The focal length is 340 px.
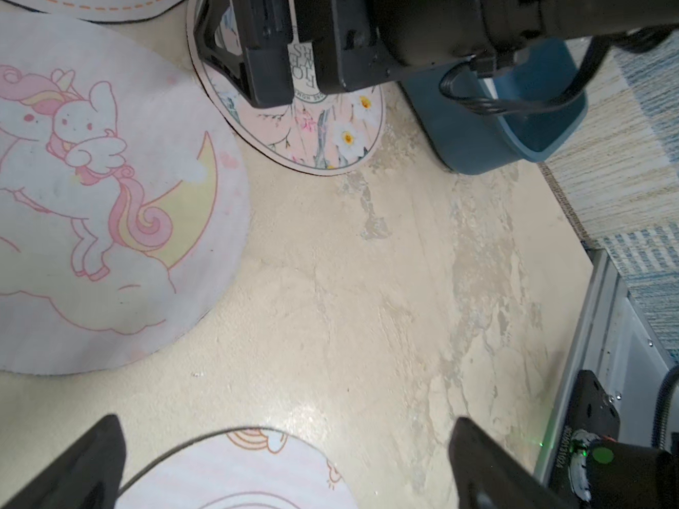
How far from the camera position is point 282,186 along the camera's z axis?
23.2 centimetres

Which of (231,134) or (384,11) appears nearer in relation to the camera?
(384,11)

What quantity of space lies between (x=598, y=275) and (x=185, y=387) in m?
0.542

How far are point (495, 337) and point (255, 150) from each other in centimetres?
26.6

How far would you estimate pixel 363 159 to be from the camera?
28.3 centimetres

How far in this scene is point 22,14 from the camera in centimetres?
15.2

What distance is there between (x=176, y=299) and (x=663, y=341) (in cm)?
68.6

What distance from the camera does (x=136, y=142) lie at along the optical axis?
17.6cm

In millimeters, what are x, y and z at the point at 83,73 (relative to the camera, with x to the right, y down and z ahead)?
(-138, -92, 165)

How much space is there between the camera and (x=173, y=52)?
0.659ft

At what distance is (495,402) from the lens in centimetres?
31.9

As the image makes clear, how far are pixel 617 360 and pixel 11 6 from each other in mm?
644

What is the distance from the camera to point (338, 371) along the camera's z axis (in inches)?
8.94

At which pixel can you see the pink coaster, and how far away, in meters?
(240, 495), 0.175 meters

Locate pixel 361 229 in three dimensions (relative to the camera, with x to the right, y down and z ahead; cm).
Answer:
(1.5, -1.8, 26.7)

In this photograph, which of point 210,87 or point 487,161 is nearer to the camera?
point 210,87

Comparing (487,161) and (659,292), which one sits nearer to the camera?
(487,161)

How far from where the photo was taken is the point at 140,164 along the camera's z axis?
6.90 inches
